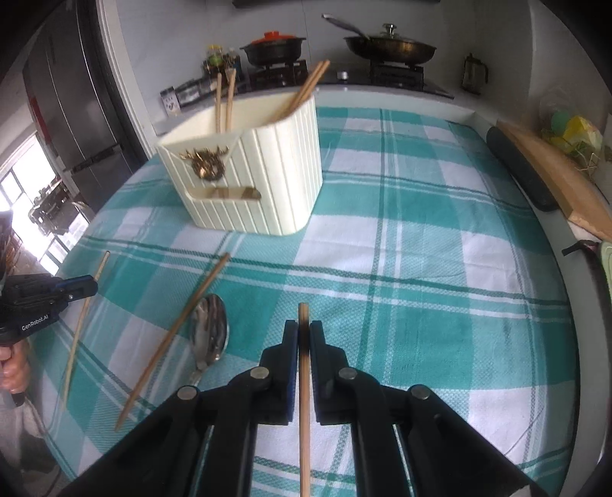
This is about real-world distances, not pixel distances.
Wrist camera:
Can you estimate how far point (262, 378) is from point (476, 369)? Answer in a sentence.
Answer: The distance from point (476, 369) to point (262, 378) is 184 millimetres.
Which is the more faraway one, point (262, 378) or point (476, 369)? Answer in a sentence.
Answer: Checking point (262, 378) against point (476, 369), the farther from the camera turns out to be point (476, 369).
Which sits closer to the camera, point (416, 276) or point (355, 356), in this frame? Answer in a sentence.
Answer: Point (416, 276) and point (355, 356) differ in depth, and the closer of them is point (355, 356).
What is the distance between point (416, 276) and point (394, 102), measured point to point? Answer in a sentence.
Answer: Point (394, 102) lies at a distance from point (416, 276) of about 497 millimetres.
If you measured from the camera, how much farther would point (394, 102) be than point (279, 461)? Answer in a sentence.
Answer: Taking point (279, 461) as the reference, point (394, 102) is farther away by 322 millimetres.
